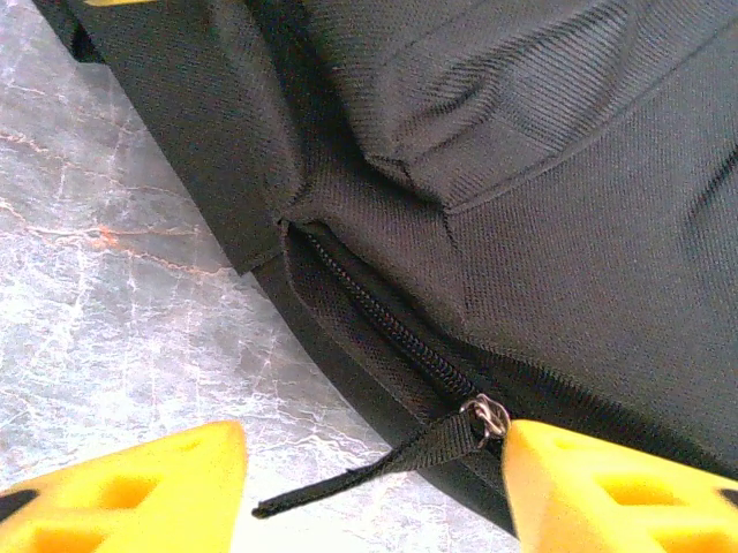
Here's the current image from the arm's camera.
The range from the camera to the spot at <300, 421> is 0.20m.
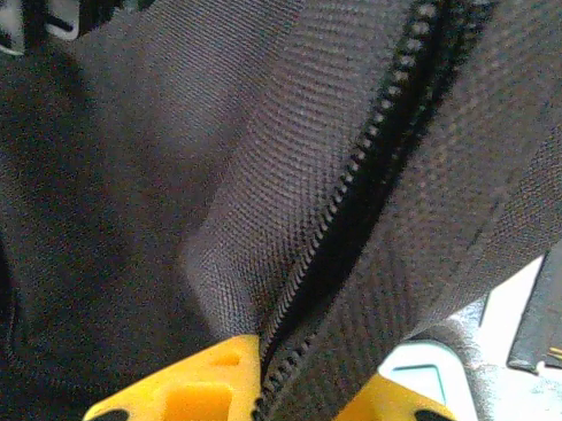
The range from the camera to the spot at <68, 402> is 0.17m.
